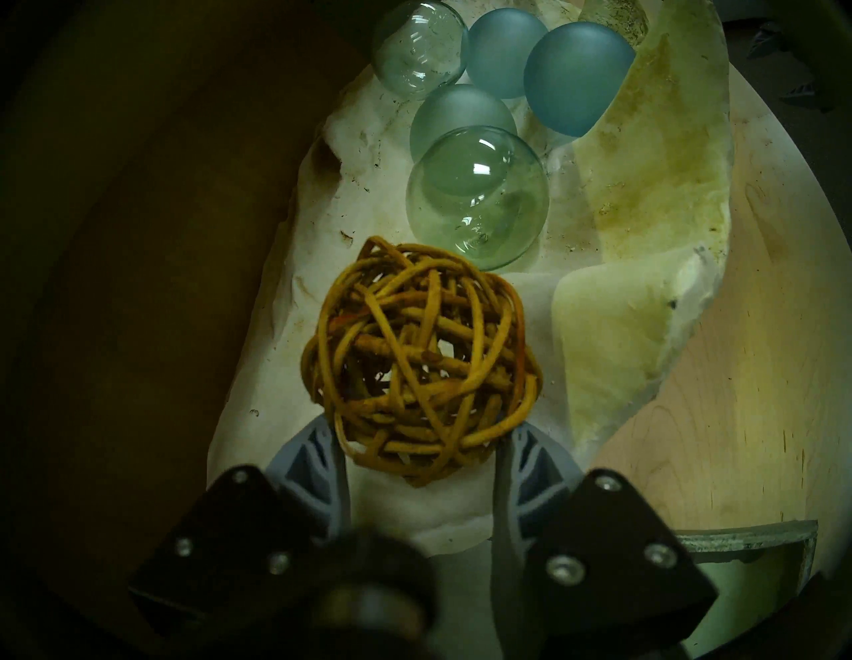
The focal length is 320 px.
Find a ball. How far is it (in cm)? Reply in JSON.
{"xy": [422, 362], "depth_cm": 9.0}
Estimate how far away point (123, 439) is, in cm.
21.6
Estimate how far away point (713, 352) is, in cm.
17.9
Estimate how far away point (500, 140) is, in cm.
20.5
